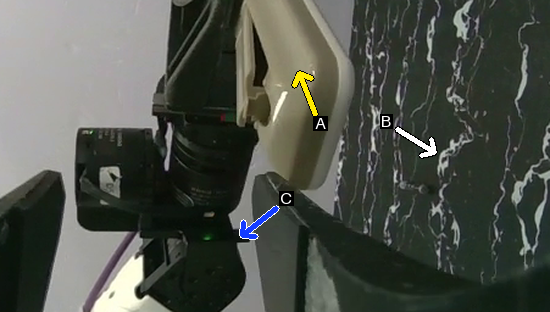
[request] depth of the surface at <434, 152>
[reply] 0.614 meters.
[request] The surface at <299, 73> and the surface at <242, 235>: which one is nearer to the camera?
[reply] The surface at <299, 73>.
